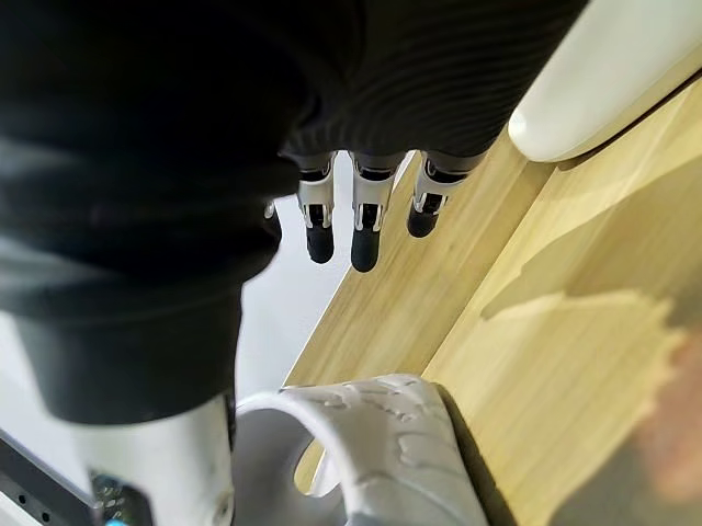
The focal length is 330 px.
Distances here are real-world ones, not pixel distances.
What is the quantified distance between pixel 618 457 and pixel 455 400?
0.079 m

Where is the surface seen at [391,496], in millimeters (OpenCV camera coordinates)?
(13, 56, 84)

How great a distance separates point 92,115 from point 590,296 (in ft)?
0.439

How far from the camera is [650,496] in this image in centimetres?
6.3

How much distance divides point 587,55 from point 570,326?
0.405 ft

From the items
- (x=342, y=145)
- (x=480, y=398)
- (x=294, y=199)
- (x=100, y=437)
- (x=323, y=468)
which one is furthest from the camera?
(x=294, y=199)

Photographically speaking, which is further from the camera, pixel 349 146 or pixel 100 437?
pixel 349 146

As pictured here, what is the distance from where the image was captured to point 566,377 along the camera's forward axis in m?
0.099

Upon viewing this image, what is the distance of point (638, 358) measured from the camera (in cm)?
8.2

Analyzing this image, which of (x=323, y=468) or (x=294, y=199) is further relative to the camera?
(x=294, y=199)

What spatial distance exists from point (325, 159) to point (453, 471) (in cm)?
10.3

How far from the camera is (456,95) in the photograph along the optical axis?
6.3cm

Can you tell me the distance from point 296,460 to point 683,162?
0.608ft

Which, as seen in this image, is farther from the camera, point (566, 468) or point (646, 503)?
point (566, 468)

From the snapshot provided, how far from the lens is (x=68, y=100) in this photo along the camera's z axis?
0.113 ft

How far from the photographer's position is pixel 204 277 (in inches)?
1.90

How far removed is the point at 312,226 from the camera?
0.146m

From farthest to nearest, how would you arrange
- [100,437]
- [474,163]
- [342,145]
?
[474,163]
[342,145]
[100,437]

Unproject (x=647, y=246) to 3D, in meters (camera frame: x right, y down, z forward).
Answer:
(0.092, -0.010, 0.098)

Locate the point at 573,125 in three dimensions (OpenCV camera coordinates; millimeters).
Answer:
(112, -73, 158)

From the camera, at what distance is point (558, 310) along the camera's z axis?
0.120 m

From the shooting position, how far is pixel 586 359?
9.6cm

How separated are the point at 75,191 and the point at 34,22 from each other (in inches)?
0.66
